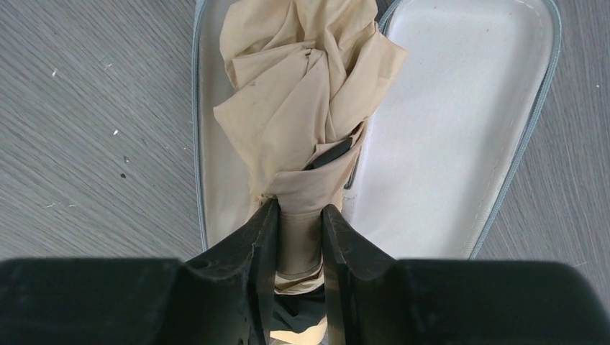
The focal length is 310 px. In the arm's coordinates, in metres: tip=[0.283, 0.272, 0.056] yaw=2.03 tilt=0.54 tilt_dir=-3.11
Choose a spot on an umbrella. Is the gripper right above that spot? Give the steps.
Umbrella: pixel (312, 60)
Where the gripper would land: (300, 208)
Error right in the image ~ 0.003 m
Error up in the image ~ 0.068 m
Image right, in the arm's axes = (cos(yaw), sin(yaw)) = (cos(2.03), sin(2.03)) = (-0.443, 0.896)
Image up, in the arm's axes = (-sin(yaw), cos(yaw)) = (-0.896, -0.443)
Move = error right * image right + error up * image up = 0.003 * (-0.443, 0.896) + 0.068 * (-0.896, -0.443) = (-0.062, -0.027) m
Target = tip + move = (0.283, 0.272) + (-0.062, -0.027) = (0.221, 0.245) m
Distance to move = sqrt((-0.062)**2 + (-0.027)**2) = 0.068 m
Lined up (within 0.02 m)? 0.068 >= 0.02, so no
